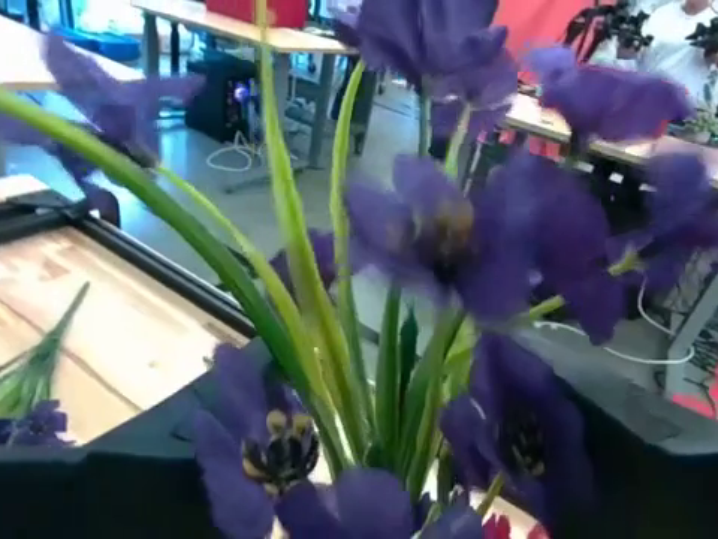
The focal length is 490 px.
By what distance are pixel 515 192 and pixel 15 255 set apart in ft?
2.17

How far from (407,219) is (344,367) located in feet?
0.11

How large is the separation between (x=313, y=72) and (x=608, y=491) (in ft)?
11.13

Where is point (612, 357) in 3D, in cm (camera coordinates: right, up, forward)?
(112.8, -38.9, 215.7)

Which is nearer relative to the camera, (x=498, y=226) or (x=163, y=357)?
(x=498, y=226)

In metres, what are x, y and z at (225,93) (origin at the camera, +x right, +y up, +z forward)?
(-0.918, 1.206, 3.318)

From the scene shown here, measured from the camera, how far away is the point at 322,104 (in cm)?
326.5

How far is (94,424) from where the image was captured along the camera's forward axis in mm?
401

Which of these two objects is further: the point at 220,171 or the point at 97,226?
the point at 220,171

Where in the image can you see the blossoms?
(452, 238)

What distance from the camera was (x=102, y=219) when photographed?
660 millimetres

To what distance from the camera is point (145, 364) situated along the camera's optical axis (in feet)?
1.54

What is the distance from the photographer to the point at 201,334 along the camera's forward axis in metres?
0.52

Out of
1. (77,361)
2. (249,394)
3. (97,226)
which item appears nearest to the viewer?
(249,394)

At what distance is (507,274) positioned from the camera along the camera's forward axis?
7.5 cm

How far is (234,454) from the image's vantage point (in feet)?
0.21

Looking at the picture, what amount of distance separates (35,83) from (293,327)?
143.3cm

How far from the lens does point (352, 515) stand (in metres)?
0.08
